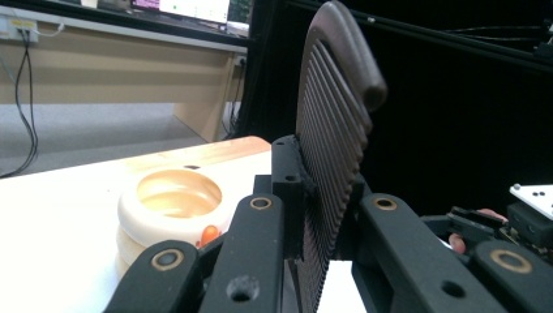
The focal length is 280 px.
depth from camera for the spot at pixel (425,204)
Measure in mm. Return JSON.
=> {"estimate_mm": 1140}
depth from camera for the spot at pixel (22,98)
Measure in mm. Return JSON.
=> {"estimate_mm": 1176}
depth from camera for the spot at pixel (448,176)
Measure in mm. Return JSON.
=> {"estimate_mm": 1071}
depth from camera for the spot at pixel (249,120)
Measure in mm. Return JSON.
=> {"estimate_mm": 1594}
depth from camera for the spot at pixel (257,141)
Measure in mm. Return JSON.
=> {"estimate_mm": 693}
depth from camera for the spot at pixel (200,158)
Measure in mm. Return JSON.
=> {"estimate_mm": 548}
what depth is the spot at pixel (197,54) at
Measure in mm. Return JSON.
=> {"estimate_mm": 1629}
